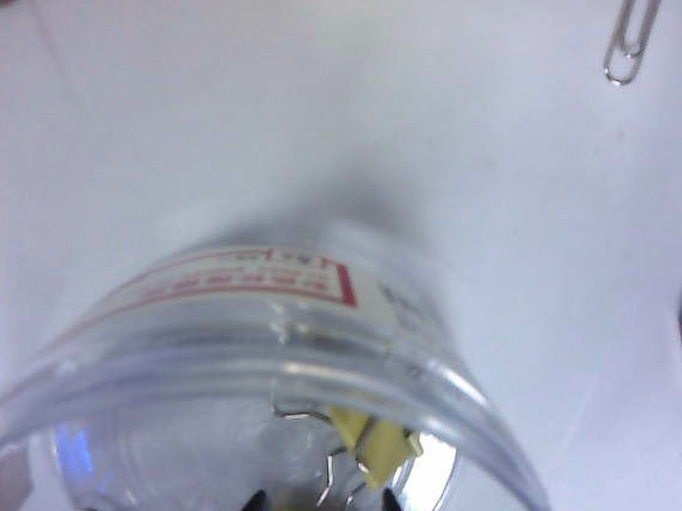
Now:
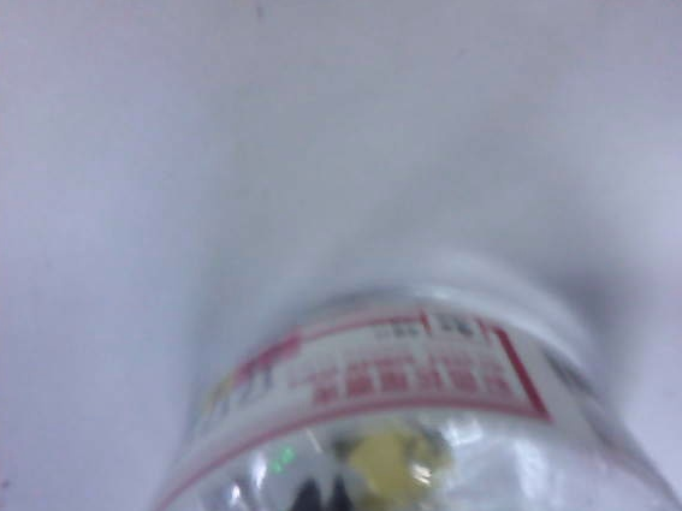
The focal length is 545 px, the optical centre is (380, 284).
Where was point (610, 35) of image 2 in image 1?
[553, 220]
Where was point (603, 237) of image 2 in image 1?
[592, 355]
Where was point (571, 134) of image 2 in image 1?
[545, 291]
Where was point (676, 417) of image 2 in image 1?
out of view
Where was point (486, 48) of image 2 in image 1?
[466, 253]
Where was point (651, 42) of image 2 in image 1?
[584, 215]
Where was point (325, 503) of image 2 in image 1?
moved
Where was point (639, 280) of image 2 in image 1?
[630, 377]
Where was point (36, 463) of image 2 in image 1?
out of view
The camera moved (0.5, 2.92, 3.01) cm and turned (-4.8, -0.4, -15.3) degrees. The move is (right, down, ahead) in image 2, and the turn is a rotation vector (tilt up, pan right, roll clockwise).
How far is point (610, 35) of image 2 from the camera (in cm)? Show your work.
Same point in image 1: (553, 220)
Lens distortion: small
With the camera's turn undone = (553, 220) rotated by (4.8, 0.4, 15.3) degrees = (576, 223)
Disparity in y = 223 - 35 = 188 px
Pixels from centre = 223 - 284 = -61 px
Depth = (focal length * move down - pixels from centre * move ahead) / disparity = (545 * 2.92 - (-61) * 3.01) / 188 = (1591.4 - (-183.61)) / 188 = 1775.01 / 188 = 9.4 cm
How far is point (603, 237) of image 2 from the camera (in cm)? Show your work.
Same point in image 1: (592, 355)
Lens distortion: small
With the camera's turn undone = (592, 355) rotated by (4.8, 0.4, 15.3) degrees = (574, 363)
Disparity in y = 363 - 237 = 126 px
Pixels from centre = 363 - 284 = 79 px
Depth = (focal length * move down - pixels from centre * move ahead) / disparity = (545 * 2.92 - 79 * 3.01) / 126 = (1591.4 - 237.79) / 126 = 1353.61 / 126 = 10.7 cm
